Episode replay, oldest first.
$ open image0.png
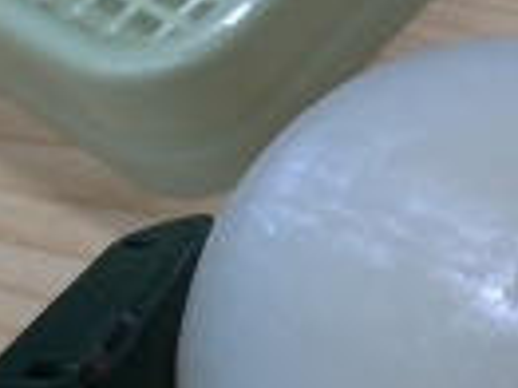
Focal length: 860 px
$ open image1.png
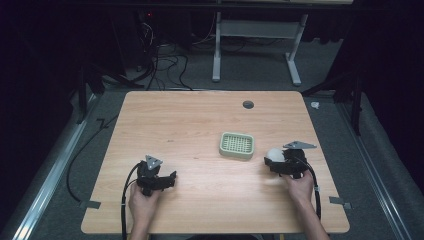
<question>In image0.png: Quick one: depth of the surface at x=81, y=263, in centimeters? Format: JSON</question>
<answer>{"result_cm": 16.7}</answer>
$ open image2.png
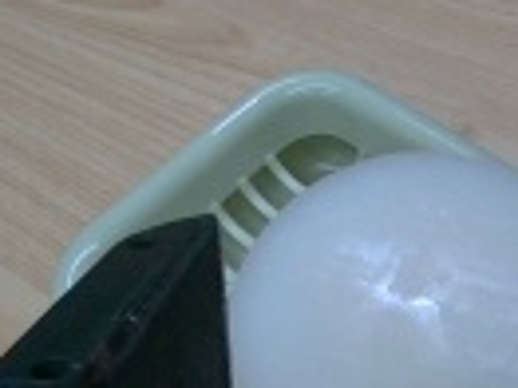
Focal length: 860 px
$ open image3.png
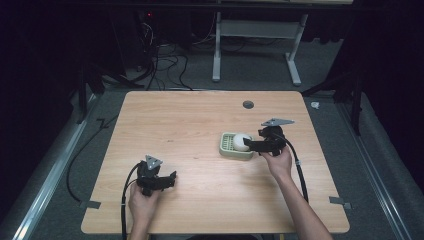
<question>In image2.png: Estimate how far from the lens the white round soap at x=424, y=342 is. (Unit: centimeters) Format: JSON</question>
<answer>{"result_cm": 12.9}</answer>
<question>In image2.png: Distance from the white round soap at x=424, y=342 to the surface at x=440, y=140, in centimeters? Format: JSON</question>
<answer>{"result_cm": 6.5}</answer>
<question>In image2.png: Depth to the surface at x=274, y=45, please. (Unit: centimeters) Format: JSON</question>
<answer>{"result_cm": 26.4}</answer>
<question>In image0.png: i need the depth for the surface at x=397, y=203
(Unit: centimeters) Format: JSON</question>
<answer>{"result_cm": 7.4}</answer>
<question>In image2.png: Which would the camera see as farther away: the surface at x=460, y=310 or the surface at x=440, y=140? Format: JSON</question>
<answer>{"result": "surface at x=440, y=140"}</answer>
